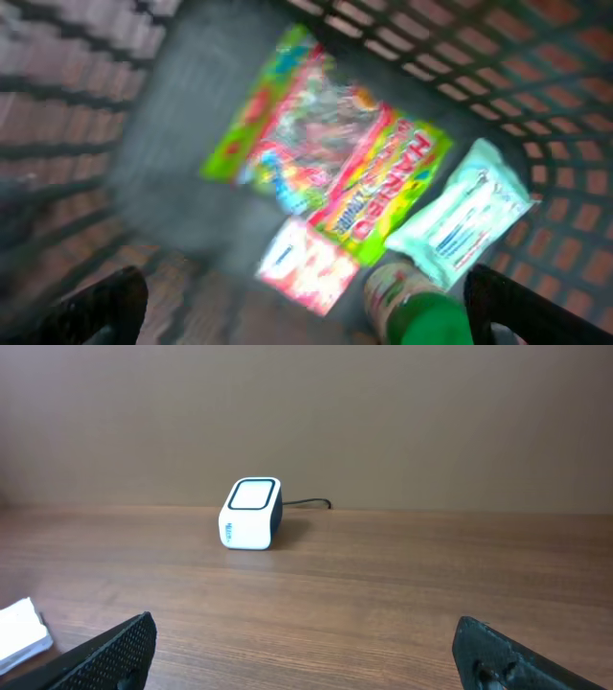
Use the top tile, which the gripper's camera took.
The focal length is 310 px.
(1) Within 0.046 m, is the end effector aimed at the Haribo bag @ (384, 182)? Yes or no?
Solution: No
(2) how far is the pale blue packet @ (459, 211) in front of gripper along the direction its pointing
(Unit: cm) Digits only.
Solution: 16
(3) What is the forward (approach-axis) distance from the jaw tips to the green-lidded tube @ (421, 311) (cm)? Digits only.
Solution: 9
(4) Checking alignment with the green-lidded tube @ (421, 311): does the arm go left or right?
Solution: right
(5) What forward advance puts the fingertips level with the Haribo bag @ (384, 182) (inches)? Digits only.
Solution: 7
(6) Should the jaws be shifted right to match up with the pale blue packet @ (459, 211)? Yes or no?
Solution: Yes
